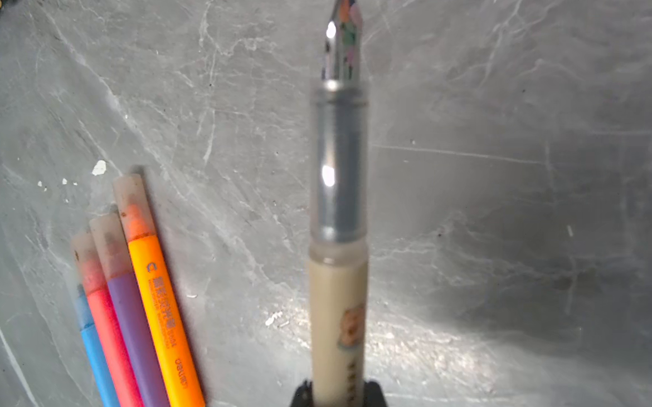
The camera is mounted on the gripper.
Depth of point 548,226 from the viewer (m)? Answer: 0.138
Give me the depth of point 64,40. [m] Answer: 0.250
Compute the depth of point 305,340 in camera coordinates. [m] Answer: 0.183
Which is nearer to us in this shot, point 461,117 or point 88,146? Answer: point 461,117
